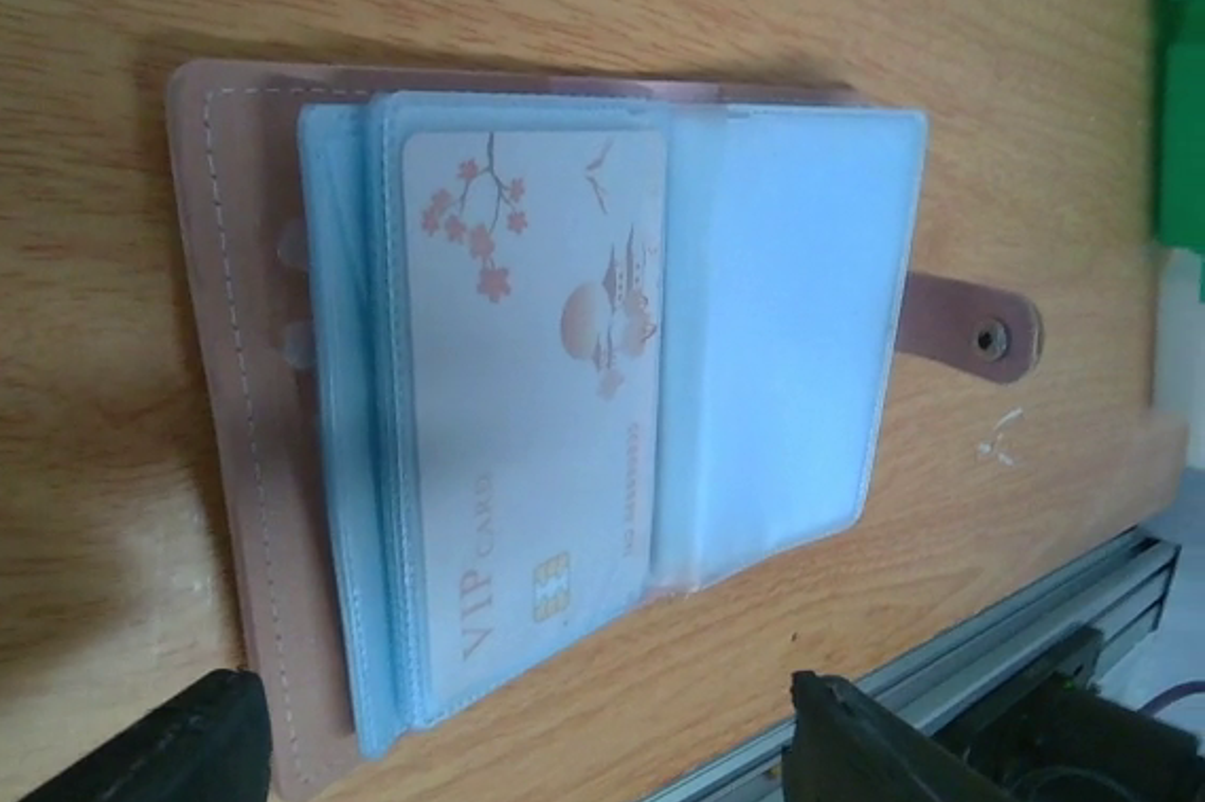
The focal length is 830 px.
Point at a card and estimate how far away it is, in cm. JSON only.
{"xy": [534, 229], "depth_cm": 12.2}
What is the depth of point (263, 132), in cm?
9.9
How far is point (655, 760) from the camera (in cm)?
20.1
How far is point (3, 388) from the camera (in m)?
0.092
